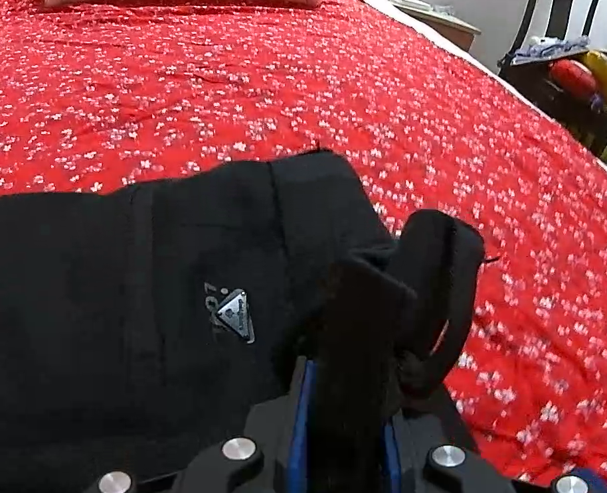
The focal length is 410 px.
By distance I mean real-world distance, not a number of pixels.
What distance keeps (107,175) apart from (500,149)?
438 millimetres

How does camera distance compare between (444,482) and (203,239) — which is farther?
(203,239)

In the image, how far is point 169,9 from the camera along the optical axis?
0.694 m

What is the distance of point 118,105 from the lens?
0.379 metres

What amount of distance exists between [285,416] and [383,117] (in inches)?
16.43

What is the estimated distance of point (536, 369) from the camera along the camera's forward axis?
0.207 metres

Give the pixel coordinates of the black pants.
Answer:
(36, 347)

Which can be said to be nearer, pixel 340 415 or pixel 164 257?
pixel 340 415

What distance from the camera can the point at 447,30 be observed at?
4.782 feet

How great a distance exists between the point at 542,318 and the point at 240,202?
21.5 centimetres

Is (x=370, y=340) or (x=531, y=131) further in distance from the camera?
(x=531, y=131)

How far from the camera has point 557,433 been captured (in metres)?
0.175

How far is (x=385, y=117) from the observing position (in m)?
0.447

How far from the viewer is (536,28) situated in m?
1.410

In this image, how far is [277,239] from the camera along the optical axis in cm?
20.2

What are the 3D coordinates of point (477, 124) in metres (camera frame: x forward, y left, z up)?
(0.508, -0.233, 0.172)

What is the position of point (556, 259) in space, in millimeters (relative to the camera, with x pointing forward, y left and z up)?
(312, -222, -8)

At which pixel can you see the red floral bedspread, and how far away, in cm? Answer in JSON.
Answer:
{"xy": [548, 214], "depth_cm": 37.0}

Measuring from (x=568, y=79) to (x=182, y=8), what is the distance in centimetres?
126.8
